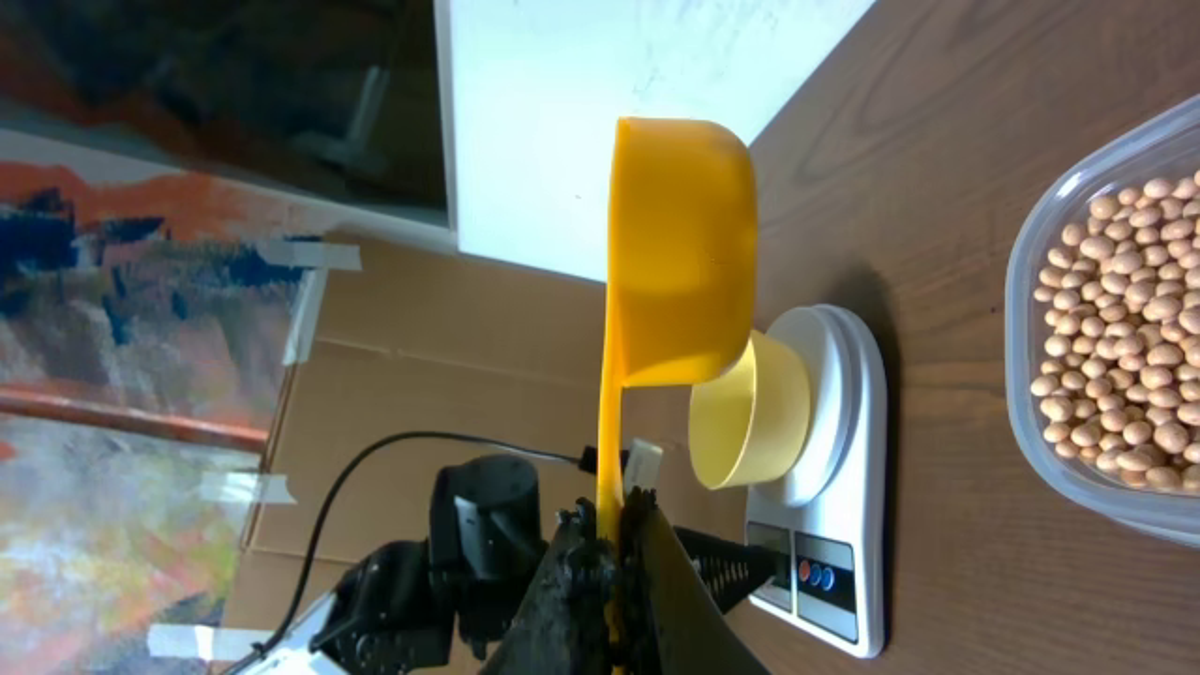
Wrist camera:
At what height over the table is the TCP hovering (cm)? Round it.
The drop is 23 cm.

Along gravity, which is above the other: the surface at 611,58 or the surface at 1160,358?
The surface at 611,58 is higher.

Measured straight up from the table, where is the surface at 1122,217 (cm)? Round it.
It's 6 cm up.

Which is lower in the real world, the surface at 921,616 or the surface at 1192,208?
The surface at 921,616 is lower.

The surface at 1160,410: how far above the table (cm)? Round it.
Its height is 6 cm.

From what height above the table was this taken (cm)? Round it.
The camera is at 25 cm.

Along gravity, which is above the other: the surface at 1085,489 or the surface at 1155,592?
The surface at 1085,489 is higher.

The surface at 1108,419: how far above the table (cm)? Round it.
It's 7 cm up.

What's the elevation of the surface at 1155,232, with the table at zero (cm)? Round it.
It's 6 cm up.

